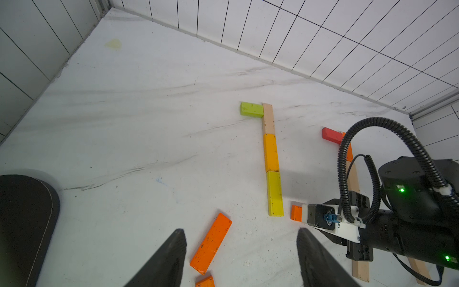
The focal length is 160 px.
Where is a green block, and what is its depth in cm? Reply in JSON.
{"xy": [251, 109], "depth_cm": 41.5}
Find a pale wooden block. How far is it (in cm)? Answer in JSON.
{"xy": [268, 119], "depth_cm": 41.8}
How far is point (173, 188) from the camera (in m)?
0.309
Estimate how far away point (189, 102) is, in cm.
38.8
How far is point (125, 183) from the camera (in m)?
0.290
